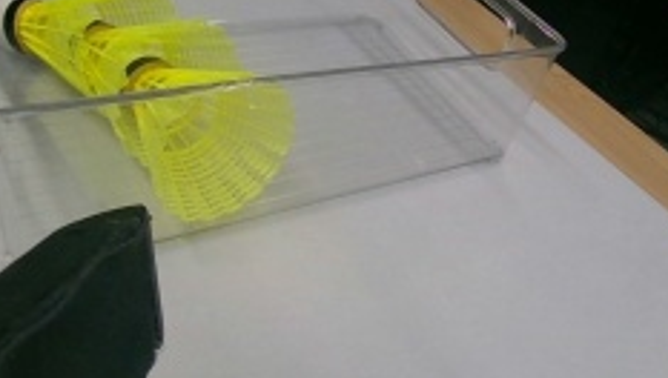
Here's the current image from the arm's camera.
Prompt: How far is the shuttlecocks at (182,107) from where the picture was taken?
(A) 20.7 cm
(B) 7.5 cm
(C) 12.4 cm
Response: (A) 20.7 cm

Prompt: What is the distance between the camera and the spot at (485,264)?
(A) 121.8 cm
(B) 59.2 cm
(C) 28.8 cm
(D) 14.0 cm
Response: (C) 28.8 cm

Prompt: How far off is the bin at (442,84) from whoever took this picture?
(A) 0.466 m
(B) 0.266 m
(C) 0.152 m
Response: (B) 0.266 m

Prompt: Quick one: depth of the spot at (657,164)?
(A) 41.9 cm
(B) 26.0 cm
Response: (A) 41.9 cm

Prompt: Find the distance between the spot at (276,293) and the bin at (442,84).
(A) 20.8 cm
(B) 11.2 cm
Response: (B) 11.2 cm

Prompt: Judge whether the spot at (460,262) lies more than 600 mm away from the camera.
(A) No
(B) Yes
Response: (A) No

